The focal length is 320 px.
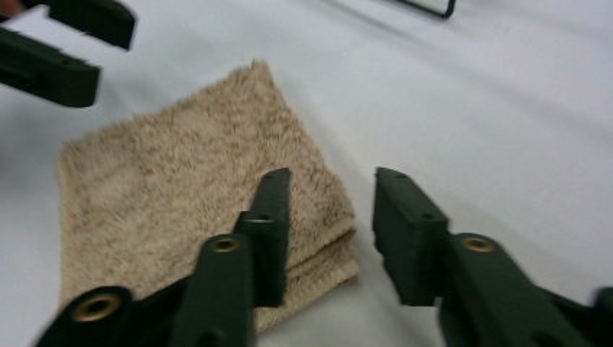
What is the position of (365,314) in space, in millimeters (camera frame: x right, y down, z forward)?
(22, 53, 117)

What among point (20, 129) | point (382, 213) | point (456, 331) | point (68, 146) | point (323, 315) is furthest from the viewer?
point (20, 129)

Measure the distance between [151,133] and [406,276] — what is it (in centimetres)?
15.0

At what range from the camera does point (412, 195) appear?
8.2 cm

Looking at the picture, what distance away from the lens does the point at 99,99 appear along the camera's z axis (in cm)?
22.7

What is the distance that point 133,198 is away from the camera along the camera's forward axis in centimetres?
14.8

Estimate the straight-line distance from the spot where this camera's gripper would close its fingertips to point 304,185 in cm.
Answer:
1.1

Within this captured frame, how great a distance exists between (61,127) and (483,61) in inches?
10.80

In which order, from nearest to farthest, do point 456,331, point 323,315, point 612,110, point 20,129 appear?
point 456,331
point 323,315
point 612,110
point 20,129

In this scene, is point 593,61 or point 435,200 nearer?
point 435,200

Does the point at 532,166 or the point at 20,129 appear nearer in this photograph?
the point at 532,166

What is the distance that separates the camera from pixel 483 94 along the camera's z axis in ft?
0.531

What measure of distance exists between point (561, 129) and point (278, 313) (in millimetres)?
149

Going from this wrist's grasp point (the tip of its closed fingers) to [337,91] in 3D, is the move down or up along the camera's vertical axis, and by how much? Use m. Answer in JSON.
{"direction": "up", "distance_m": 0.054}

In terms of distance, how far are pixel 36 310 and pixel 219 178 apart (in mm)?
104

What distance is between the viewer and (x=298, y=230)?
0.120 metres

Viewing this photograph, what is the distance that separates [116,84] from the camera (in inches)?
9.16

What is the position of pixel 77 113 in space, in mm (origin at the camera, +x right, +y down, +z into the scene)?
(-163, -43, 222)

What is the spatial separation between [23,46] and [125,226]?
8.8 centimetres

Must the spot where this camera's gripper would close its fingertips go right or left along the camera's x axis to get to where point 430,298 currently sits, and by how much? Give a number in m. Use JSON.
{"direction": "right", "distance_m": 0.020}

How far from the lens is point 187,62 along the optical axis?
229 millimetres

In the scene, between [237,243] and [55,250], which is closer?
[237,243]

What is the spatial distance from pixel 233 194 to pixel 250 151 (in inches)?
1.07

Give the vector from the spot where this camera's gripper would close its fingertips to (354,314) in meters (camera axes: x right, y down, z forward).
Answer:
(0.010, 0.047, 0.006)

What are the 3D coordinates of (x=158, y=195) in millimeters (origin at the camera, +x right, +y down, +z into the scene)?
(-69, 11, 147)

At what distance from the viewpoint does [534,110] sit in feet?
0.495

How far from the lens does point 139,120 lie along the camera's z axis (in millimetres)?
174
